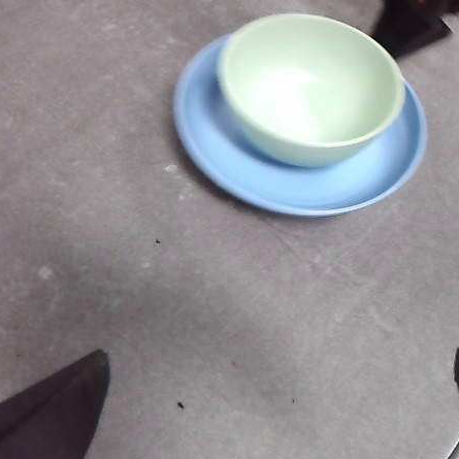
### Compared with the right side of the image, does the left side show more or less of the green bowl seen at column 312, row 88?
less

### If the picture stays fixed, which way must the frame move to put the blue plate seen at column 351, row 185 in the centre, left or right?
right

